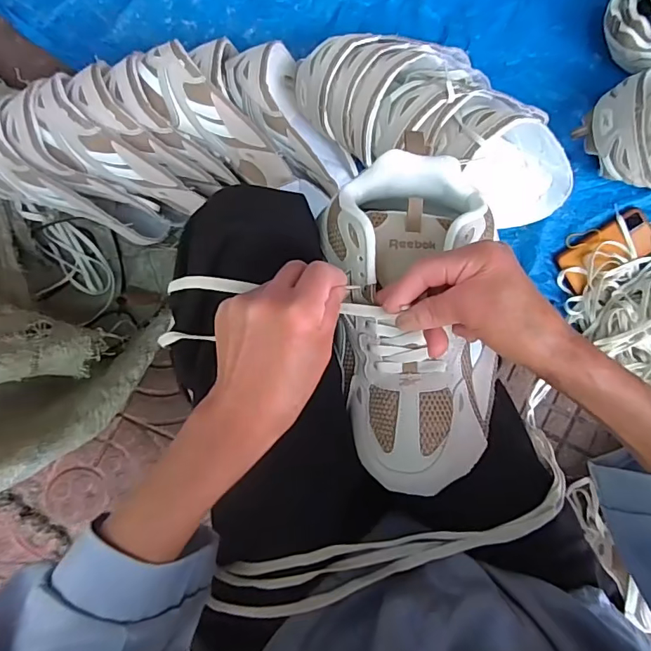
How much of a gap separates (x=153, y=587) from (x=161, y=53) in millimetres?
548

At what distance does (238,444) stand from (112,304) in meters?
0.512

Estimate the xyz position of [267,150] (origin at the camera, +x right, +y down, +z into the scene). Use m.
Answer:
(-0.069, -0.222, 0.583)

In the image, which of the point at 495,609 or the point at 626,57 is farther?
the point at 626,57

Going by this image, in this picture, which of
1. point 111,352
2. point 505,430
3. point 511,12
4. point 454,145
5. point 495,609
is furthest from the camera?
point 511,12

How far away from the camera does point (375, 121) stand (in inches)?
22.97

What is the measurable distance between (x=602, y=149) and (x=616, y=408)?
0.536 meters

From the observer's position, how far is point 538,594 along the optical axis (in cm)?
33.8

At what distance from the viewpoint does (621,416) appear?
26.7cm

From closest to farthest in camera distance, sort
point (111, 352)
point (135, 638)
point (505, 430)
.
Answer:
point (135, 638), point (505, 430), point (111, 352)

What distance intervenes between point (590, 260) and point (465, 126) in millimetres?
311

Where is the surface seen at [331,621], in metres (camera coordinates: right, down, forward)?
(0.007, 0.209, 0.362)

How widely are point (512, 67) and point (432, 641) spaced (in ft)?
2.526

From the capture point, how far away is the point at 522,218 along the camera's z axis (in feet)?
2.340

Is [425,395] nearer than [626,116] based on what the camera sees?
Yes

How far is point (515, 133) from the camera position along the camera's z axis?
0.599m

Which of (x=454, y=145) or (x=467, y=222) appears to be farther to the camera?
(x=454, y=145)

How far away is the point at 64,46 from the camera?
0.684 m

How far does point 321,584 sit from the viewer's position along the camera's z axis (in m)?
0.373

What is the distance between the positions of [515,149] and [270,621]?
60.9cm

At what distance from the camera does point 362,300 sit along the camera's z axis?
0.332 meters

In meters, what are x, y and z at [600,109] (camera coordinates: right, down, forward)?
(0.403, -0.316, 0.635)

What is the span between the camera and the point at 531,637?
1.032 feet
